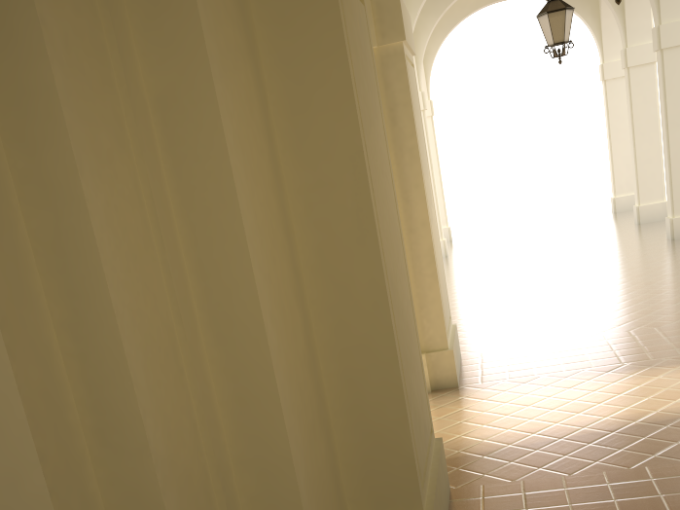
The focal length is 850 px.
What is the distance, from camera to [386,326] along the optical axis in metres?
4.81

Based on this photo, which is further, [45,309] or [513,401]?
[513,401]

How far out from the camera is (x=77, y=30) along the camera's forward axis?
3.37m

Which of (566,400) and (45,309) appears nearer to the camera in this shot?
(45,309)

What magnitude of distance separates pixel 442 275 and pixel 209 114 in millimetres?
6504

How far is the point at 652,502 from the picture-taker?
547cm

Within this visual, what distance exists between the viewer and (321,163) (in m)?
4.76

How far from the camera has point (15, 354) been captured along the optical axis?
9.56ft

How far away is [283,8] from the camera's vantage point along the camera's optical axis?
4.71 meters

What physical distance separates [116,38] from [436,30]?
74.1 feet

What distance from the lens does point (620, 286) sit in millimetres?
13513

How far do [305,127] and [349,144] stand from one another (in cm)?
25

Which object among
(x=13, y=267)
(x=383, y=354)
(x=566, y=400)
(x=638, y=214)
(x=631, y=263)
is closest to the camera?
(x=13, y=267)

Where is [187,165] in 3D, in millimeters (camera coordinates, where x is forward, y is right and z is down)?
(3849, -664, -376)

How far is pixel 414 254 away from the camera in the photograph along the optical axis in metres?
9.26

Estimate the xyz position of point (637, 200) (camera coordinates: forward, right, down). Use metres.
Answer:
(21.28, 7.16, -1.27)

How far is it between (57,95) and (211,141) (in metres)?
0.84

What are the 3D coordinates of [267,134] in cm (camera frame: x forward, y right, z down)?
(458, -38, -60)

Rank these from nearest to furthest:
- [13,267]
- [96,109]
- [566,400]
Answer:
1. [13,267]
2. [96,109]
3. [566,400]

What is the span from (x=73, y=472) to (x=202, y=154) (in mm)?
1486

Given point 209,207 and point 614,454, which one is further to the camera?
point 614,454

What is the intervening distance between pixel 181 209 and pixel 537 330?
8.35 meters

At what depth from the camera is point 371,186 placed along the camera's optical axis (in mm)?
4808
